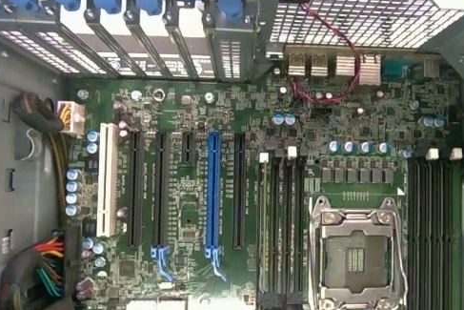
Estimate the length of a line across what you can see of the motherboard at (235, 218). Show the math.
True size: about 31.1 cm
Edge pixels: (80, 225), (459, 208)
Apparent size = sqrt((459 - 80)^2 + (225 - 208)^2) = 379 px
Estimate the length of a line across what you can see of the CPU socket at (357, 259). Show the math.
True size: about 7.8 cm
Edge pixels: (309, 259), (401, 259)
Apparent size = 401 - 309 = 92 px
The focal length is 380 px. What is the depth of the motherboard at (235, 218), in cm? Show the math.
Distance from the camera = focal length * true size / apparent size = 380 * 31.1 / 379 = 31.2 cm
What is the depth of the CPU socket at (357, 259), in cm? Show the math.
Distance from the camera = focal length * true size / apparent size = 380 * 7.8 / 92 = 32.2 cm
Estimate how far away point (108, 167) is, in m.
0.285
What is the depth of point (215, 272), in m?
0.288
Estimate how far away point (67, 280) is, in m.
0.273
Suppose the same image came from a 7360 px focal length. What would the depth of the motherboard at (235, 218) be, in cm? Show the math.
Distance from the camera = focal length * true size / apparent size = 7360 * 31.1 / 379 = 603.9 cm
